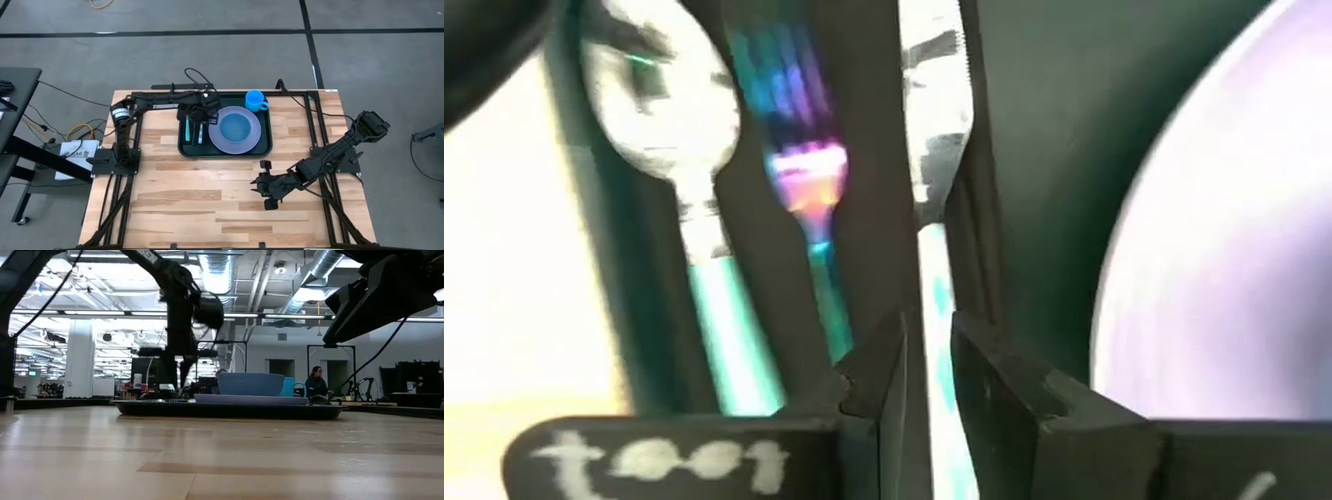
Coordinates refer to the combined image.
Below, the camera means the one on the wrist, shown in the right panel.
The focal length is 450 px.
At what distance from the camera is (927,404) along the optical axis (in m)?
0.157

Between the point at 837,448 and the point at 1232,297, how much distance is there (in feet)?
0.548

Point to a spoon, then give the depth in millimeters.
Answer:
[666, 84], 141 millimeters

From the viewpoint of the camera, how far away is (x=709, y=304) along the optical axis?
0.501 feet

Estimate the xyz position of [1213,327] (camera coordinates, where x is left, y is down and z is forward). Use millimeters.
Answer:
(-110, 25, 152)

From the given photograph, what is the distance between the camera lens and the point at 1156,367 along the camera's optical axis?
0.477 ft

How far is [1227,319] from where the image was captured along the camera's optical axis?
152mm

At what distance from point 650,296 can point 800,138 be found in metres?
0.076

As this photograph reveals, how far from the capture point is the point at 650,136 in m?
0.143

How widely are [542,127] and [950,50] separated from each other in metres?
0.146

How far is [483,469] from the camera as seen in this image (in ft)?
0.583

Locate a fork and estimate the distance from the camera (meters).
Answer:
(802, 132), 0.144 meters

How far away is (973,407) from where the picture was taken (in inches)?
3.35

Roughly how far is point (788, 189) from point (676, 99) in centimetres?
4.5

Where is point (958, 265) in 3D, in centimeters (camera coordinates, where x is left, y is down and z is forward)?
(-2.2, 0.4, 15.1)

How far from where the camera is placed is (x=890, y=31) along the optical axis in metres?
0.140

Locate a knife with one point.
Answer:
(930, 84)
